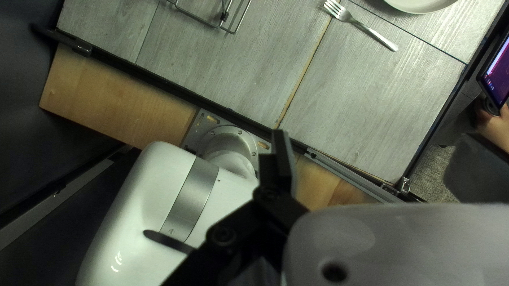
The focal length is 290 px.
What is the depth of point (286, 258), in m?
0.073
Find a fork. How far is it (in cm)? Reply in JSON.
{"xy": [345, 18], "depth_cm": 56.4}
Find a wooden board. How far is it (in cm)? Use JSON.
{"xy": [373, 91], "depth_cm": 60.1}
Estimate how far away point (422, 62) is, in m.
0.592
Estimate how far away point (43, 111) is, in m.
0.585
